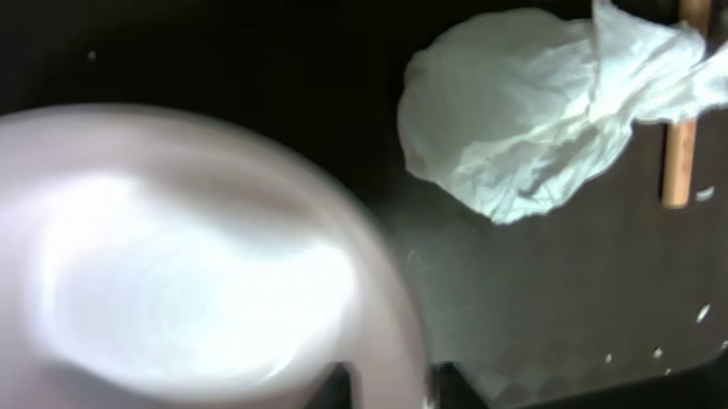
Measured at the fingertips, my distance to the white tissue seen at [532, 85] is 7.8 centimeters.
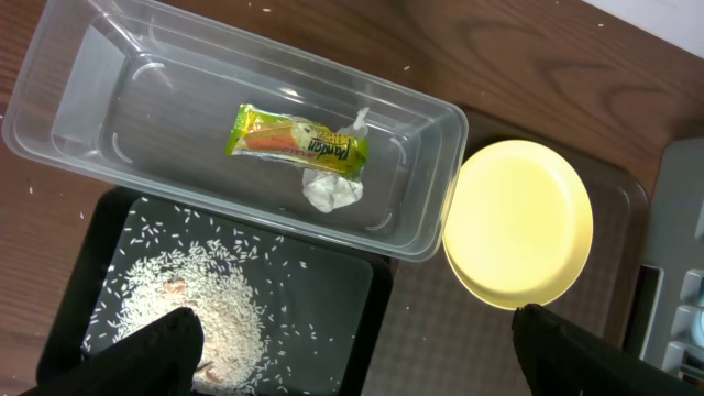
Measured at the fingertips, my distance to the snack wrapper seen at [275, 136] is 26.9 centimeters.
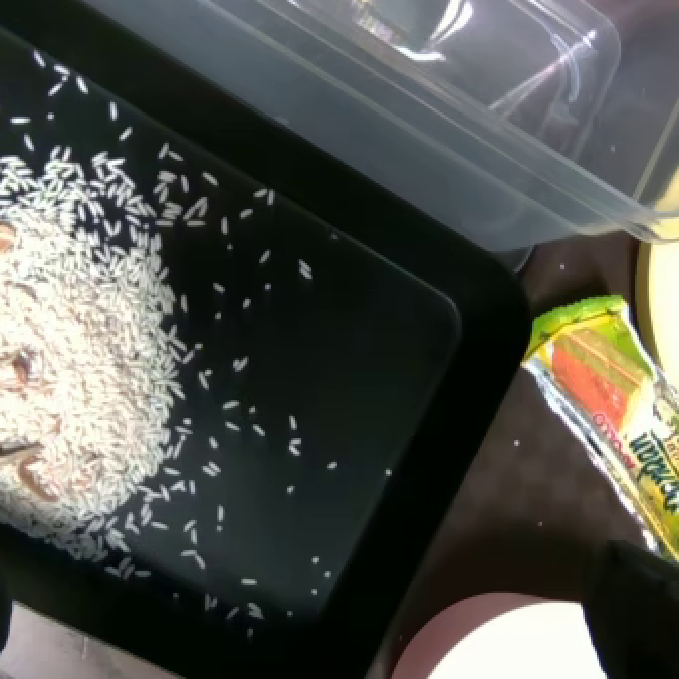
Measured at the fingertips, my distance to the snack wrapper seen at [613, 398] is 25.0 centimeters.
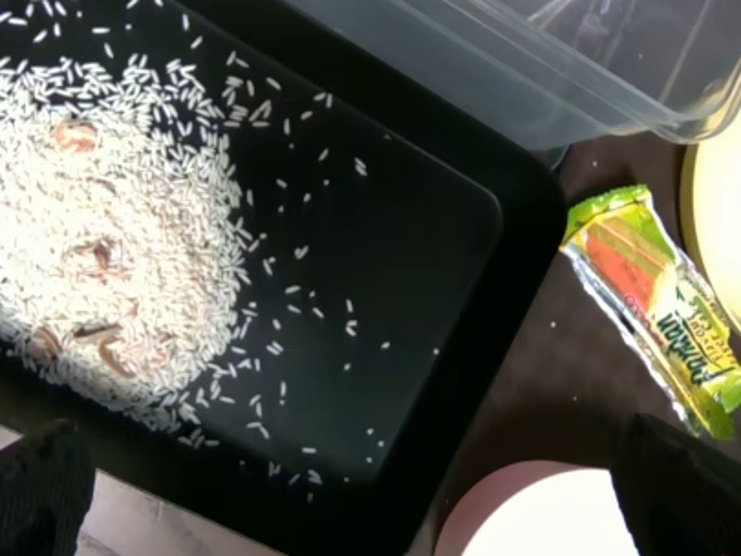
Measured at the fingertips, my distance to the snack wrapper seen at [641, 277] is 25.0 centimeters.
